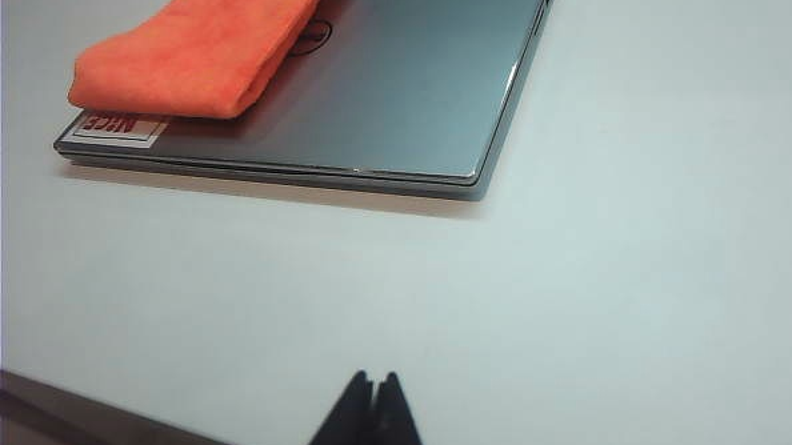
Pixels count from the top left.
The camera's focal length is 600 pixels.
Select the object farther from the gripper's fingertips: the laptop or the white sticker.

white sticker

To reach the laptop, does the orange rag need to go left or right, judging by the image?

right

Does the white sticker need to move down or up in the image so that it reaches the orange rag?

up

